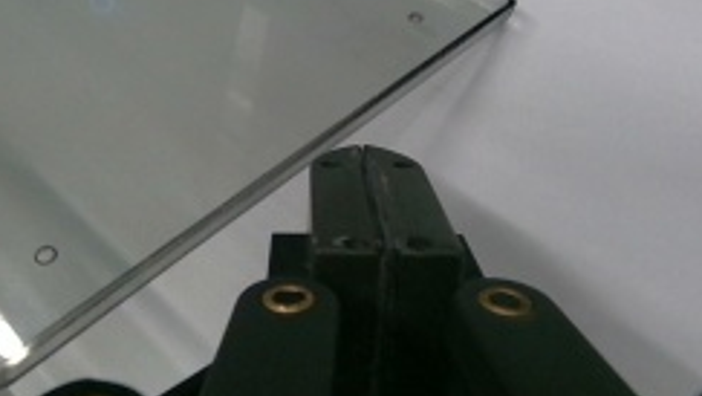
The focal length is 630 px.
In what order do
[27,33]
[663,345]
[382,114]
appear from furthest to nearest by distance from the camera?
1. [27,33]
2. [382,114]
3. [663,345]

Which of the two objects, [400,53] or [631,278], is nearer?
[631,278]

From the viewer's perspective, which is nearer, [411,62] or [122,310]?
[122,310]

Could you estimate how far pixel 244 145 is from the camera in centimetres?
12.9

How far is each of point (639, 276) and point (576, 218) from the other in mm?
14

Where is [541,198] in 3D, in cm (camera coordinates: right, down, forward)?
(3.6, 0.0, 12.3)

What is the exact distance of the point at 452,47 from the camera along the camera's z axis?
0.139 meters

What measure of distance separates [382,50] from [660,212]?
6.5 centimetres

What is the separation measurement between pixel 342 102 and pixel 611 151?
54 millimetres

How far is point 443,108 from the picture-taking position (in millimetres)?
134

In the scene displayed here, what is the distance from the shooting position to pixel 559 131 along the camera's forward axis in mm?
129

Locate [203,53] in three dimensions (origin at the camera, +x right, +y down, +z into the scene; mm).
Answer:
(-36, -35, 147)

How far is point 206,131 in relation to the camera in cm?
13.3

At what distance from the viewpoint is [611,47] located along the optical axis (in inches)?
5.38

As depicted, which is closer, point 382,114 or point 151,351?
point 151,351

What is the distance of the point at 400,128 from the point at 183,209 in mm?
48

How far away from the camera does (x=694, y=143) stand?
0.411 ft

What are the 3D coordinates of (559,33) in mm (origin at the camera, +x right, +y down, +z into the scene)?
(45, -36, 140)

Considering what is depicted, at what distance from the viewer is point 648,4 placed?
5.55 inches

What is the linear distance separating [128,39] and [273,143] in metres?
0.055

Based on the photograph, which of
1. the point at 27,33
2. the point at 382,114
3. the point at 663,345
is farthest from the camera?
the point at 27,33

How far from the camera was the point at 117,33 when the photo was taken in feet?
0.504

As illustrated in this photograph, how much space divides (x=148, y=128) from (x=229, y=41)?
0.031 meters
